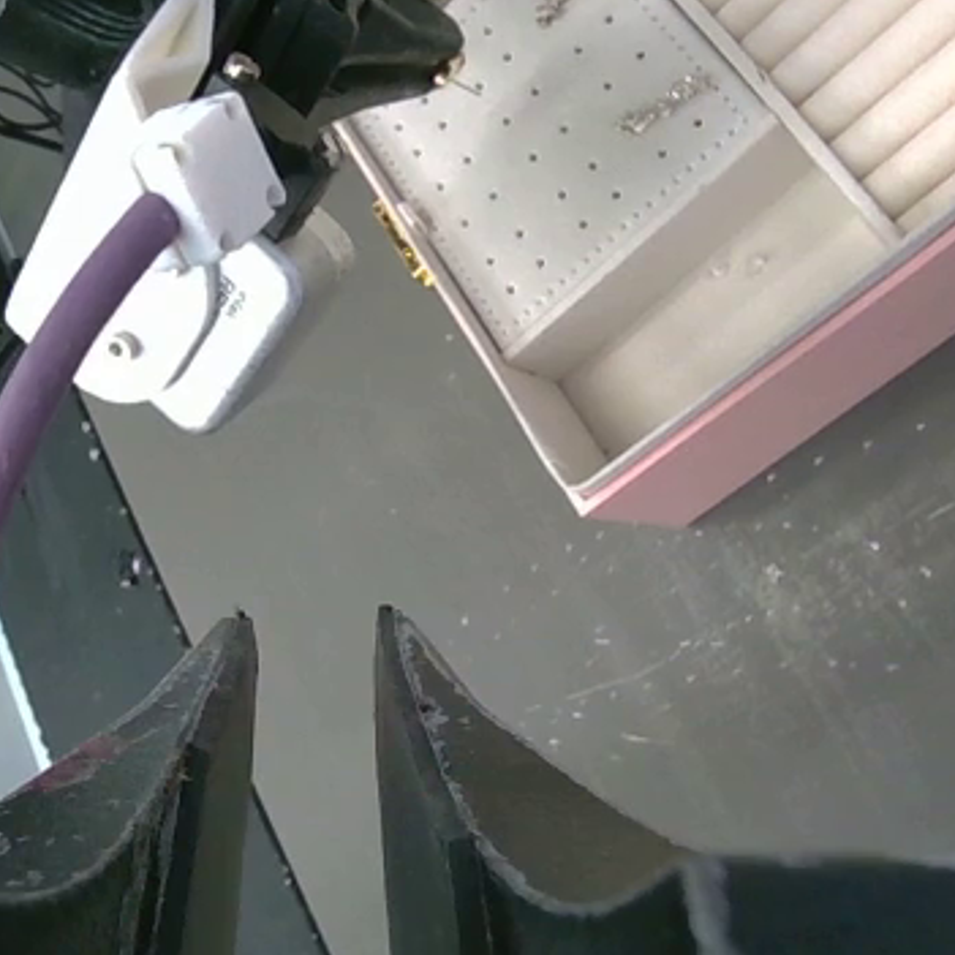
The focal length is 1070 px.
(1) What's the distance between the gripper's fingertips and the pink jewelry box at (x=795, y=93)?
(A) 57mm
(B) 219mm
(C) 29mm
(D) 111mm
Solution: B
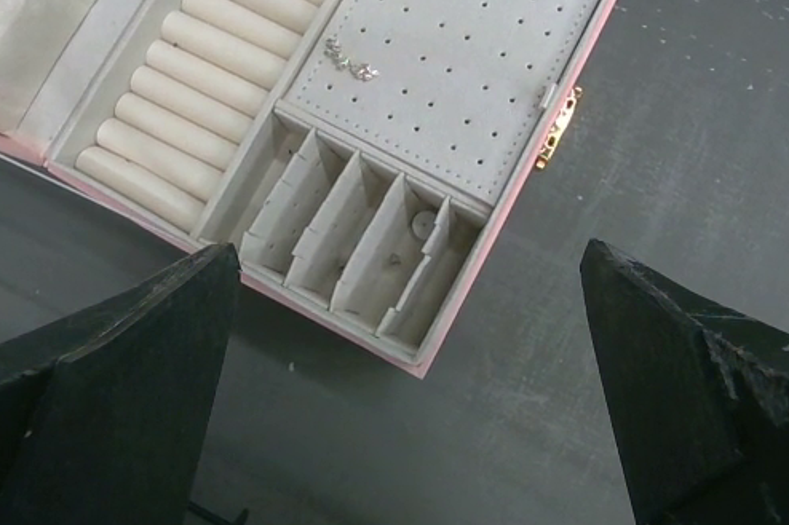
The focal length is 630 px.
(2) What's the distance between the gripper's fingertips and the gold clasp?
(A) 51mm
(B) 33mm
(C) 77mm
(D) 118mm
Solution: D
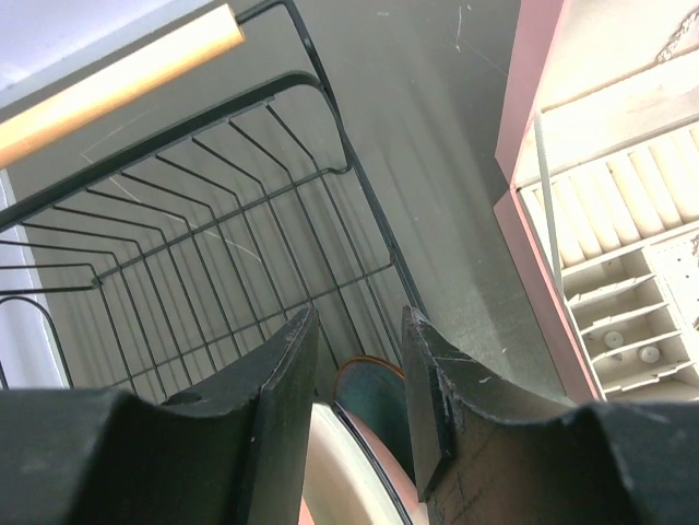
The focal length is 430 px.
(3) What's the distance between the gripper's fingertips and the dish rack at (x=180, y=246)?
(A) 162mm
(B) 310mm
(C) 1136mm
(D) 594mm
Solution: B
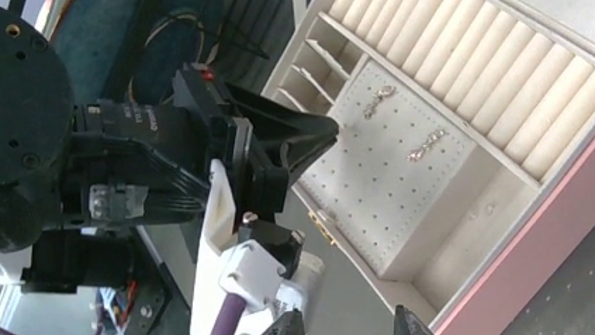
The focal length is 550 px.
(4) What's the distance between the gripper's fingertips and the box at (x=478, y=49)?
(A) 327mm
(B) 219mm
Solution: B
